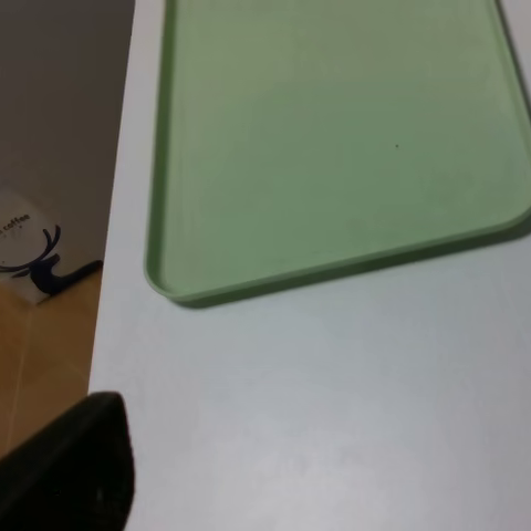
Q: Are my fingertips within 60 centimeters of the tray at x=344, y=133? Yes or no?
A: yes
